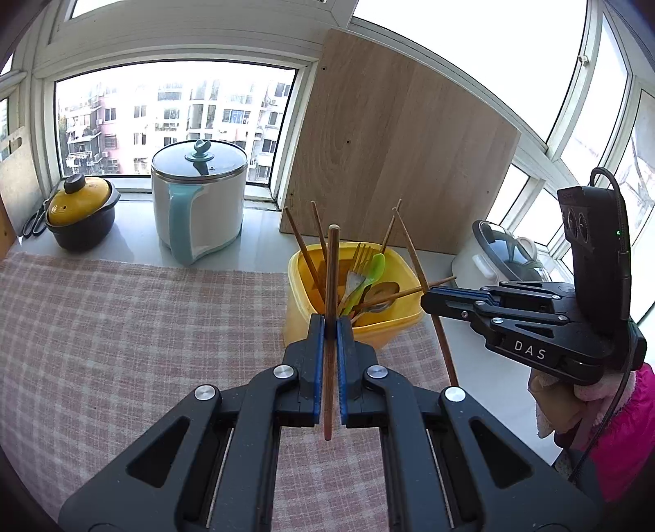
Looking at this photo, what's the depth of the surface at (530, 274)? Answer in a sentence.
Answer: The surface at (530, 274) appears at a camera distance of 0.386 m.
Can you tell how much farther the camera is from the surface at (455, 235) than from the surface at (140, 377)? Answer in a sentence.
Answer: Relative to the surface at (140, 377), the surface at (455, 235) is further back by 0.403 m.
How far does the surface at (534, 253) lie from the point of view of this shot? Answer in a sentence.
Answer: Seen from the camera, the surface at (534, 253) lies at a depth of 0.411 m.
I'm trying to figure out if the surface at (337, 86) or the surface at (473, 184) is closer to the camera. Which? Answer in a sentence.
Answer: Depth-wise, of the surface at (337, 86) and the surface at (473, 184), the nearer is the surface at (337, 86).
